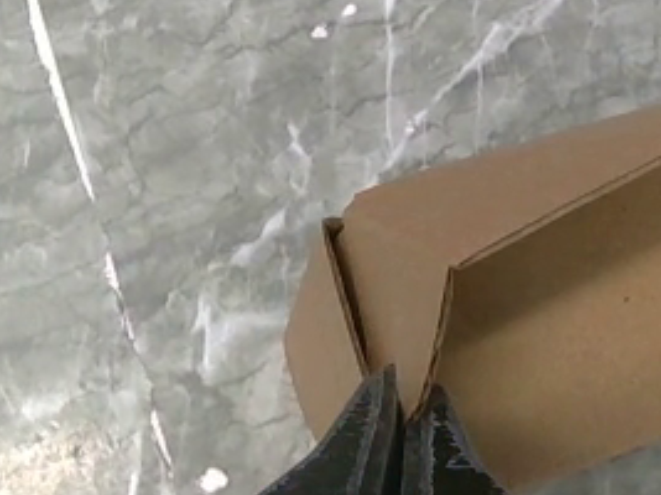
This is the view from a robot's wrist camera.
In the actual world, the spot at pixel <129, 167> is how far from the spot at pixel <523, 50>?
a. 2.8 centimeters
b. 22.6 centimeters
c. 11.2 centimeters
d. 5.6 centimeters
c
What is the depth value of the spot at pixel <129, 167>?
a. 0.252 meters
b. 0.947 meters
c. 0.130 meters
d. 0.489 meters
a
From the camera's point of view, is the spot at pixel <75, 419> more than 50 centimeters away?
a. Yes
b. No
b
